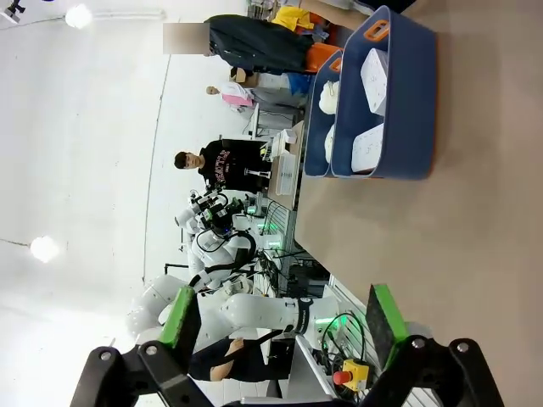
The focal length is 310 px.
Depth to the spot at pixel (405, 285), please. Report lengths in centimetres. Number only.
45
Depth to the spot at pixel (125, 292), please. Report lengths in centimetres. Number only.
437
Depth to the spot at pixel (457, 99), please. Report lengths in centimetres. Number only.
35
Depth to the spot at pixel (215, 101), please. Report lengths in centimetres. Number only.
538
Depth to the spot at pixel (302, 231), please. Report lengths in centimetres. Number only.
110
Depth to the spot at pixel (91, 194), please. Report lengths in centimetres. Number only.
426
